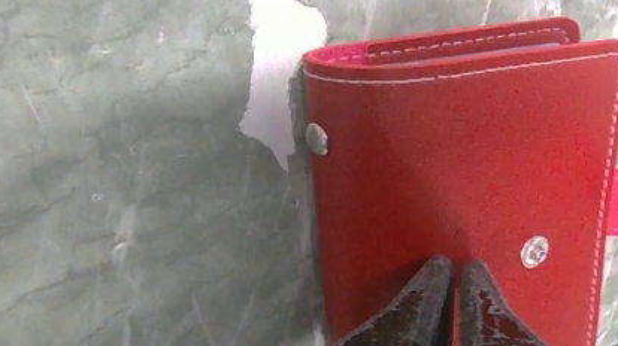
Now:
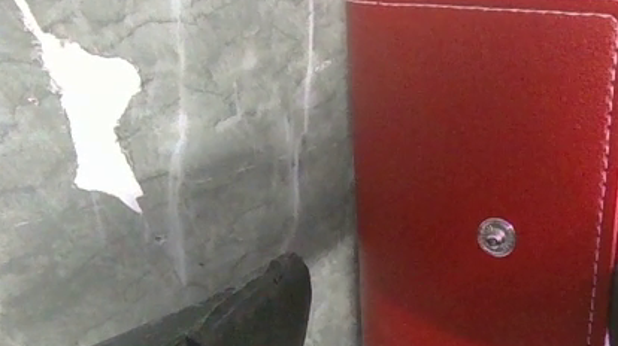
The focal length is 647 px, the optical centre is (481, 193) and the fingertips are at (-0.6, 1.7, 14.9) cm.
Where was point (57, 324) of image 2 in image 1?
[178, 270]
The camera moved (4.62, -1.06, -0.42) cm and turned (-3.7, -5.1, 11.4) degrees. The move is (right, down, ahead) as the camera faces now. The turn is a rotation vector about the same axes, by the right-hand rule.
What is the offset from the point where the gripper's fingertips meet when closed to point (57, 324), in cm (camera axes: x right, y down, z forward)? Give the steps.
In image 1: (178, 270)
Lens distortion: small
Corrected for the turn = (178, 270) rotated by (3.7, 5.1, -11.4) degrees = (263, 276)
Shift in x = 263 - 57 = 206 px
Pixels from centre = 263 - 481 = -218 px
Depth = (focal length · move right - pixels from centre · move ahead) / shift = (647 · 4.62 - (-218) · (-0.42)) / 206 = (2989.14 - 91.56) / 206 = 2897.58 / 206 = 14.1 cm
Right of the camera ≈ -9.4 cm
Down from the camera ≈ 2.9 cm
From the fingertips = (right, down, depth) - fingertips = (-9.4, 2.9, 14.1) - (-0.6, 1.7, 14.9) = (-8.8, 1.2, -0.8) cm
Between the fingers? no
